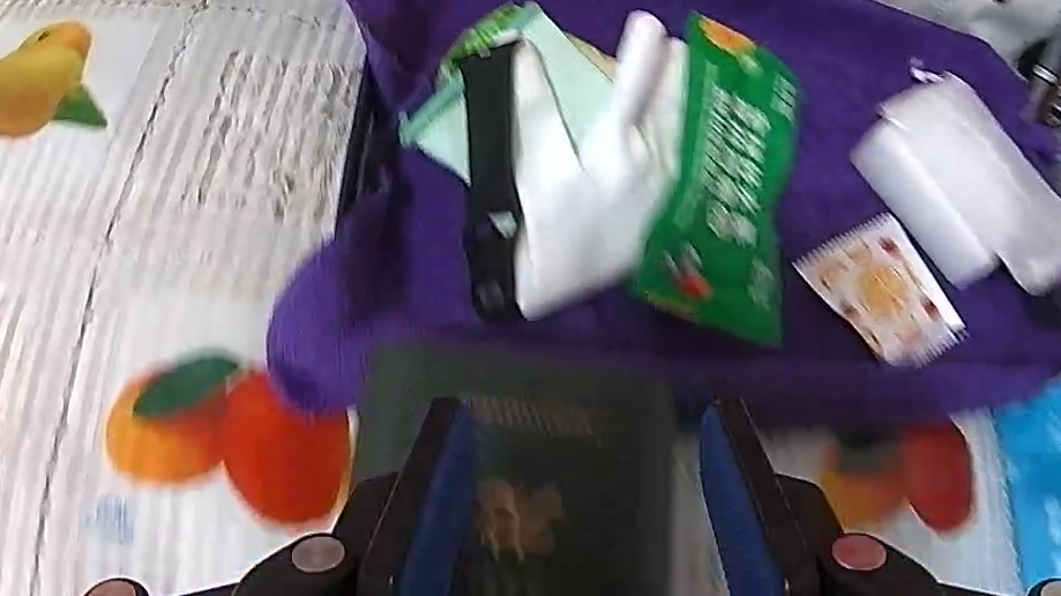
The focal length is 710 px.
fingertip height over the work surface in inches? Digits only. 3.9
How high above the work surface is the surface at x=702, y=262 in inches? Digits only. 1.2
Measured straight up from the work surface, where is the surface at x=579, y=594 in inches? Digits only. 2.5
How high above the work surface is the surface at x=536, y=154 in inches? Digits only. 1.6
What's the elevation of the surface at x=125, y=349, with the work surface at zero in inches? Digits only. 0.0
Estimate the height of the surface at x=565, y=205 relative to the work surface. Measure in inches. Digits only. 1.4
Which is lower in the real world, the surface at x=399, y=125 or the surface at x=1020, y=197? surface at x=399, y=125
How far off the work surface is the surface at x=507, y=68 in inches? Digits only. 2.0
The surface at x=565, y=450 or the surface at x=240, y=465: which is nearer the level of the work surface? surface at x=240, y=465
